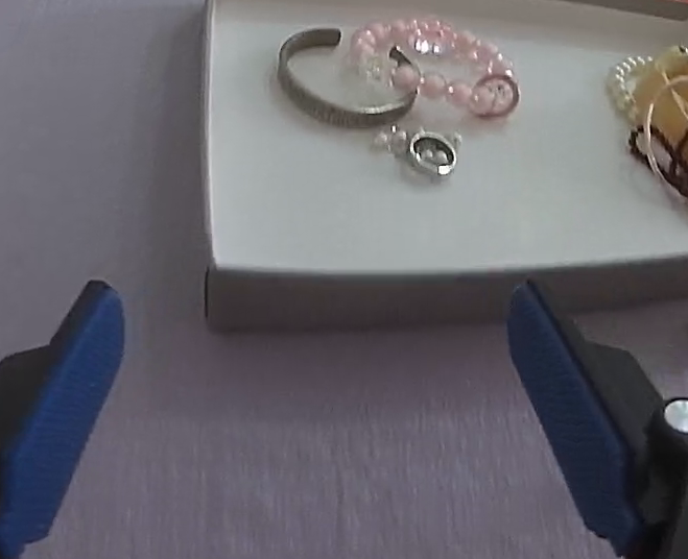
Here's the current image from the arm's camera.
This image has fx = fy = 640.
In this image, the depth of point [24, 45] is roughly 26.9 centimeters.
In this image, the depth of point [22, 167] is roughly 22.8 centimeters.
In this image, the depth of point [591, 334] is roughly 23.1 centimeters.
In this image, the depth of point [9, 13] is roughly 28.1 centimeters.
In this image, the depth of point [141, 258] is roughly 21.7 centimeters.
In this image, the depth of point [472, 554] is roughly 17.7 centimeters.
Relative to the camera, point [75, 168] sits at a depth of 23.3 centimeters.
